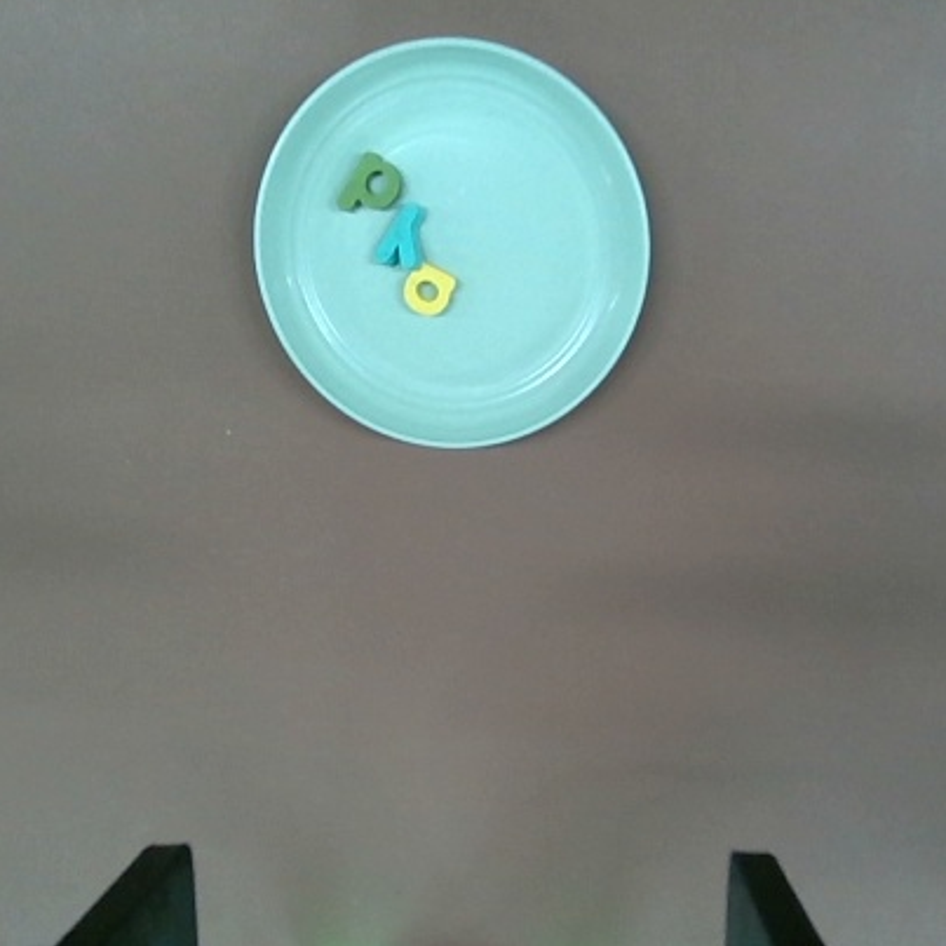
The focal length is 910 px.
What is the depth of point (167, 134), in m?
0.455
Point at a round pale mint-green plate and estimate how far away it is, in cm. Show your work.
Position in the image: (515, 163)
Edges: (309, 99), (594, 384)
Span in pixels = sqrt((594 - 309)**2 + (384 - 99)**2) = 403 px
Actual span ~ 19.6 cm
Distance = focal length * actual span / span in pixels = 910 * 19.6 / 403 = 44.3 cm
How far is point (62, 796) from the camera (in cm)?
60.6
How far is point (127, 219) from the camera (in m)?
0.470
